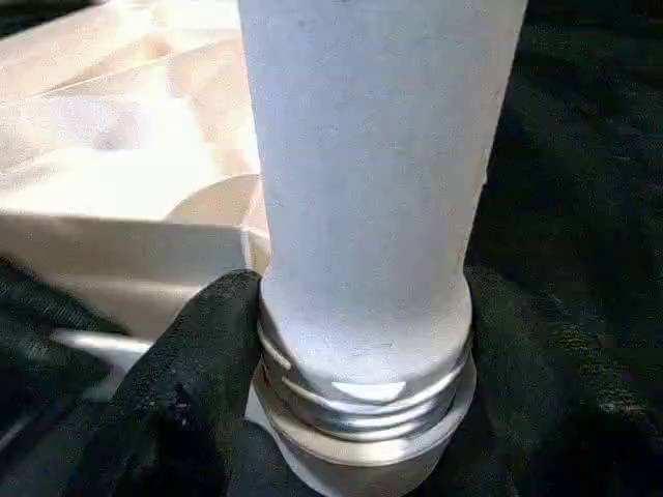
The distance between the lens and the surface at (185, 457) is 2.5 inches.
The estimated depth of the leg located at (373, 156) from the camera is 2.2 inches.
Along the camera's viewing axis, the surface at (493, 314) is 3.2 inches out.
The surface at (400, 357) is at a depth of 3.0 inches.
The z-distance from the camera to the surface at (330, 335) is 3.0 inches.
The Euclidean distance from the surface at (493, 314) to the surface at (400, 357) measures 0.8 inches.
